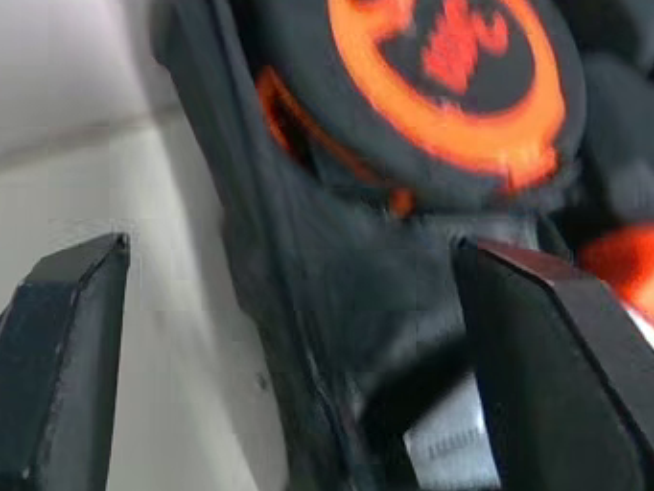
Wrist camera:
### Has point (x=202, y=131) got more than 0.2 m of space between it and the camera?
No

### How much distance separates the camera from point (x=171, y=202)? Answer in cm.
12.8 cm

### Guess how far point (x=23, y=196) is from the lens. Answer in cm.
12.0 cm

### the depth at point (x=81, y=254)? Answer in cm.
10.3 cm

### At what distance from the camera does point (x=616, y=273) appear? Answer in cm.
13.8 cm

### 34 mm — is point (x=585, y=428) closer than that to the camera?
No

